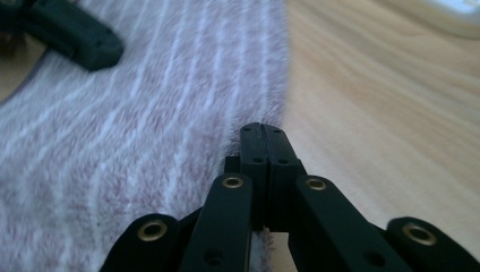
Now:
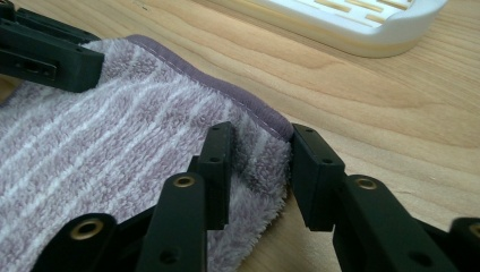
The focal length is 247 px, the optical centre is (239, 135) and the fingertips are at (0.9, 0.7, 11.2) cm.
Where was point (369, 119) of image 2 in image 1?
[448, 79]
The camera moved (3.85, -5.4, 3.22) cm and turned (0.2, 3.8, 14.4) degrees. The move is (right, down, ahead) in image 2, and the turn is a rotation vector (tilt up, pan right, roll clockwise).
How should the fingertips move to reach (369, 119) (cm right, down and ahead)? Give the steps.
Match in image 1: (448, 79)
Lens distortion: small
Corrected for the turn = (448, 79) rotated by (-0.2, -3.8, -14.4) degrees = (402, 37)
Disparity in y = 37 - 119 = -82 px
Pixels from centre = 37 - 135 = -98 px
Depth = (focal length · move down - pixels from centre · move ahead) / disparity = (247 · (-5.4) - (-98) · 3.22) / (-82) = (-1333.8 - (-315.56)) / (-82) = -1018.24 / (-82) = 12.4 cm
Right of the camera = (x - centre x) · depth / focal length = (369 - 239) · 12.4 / 247 = 6.5 cm
Down from the camera = (y - centre y) · depth / focal length = (119 - 135) · 12.4 / 247 = -0.8 cm
Offset = (right, down, depth) - fingertips = (6.5, -0.8, 12.4) - (0.9, 0.7, 11.2) = (5.6, -1.5, 1.2) cm
Between the fingers? no
